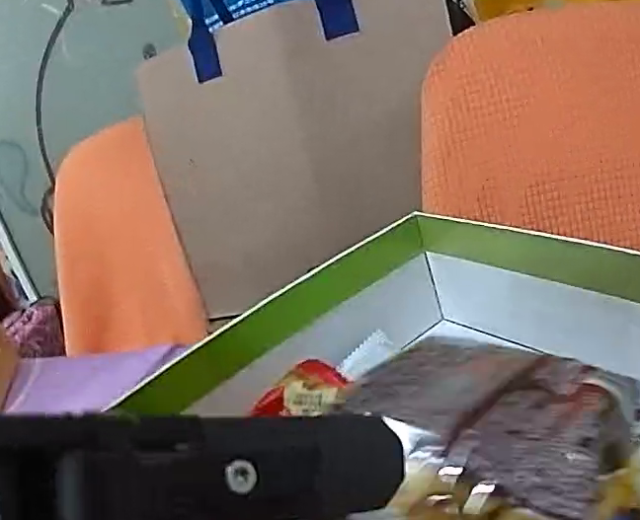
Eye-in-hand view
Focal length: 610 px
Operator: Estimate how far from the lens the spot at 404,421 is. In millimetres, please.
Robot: 162
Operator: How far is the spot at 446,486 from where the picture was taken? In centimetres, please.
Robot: 13.8
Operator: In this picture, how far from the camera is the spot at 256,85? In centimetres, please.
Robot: 71.9
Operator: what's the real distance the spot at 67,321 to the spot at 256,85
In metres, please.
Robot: 0.604
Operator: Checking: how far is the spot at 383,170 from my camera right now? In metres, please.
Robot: 0.705
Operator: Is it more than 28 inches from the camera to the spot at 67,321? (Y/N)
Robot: Y
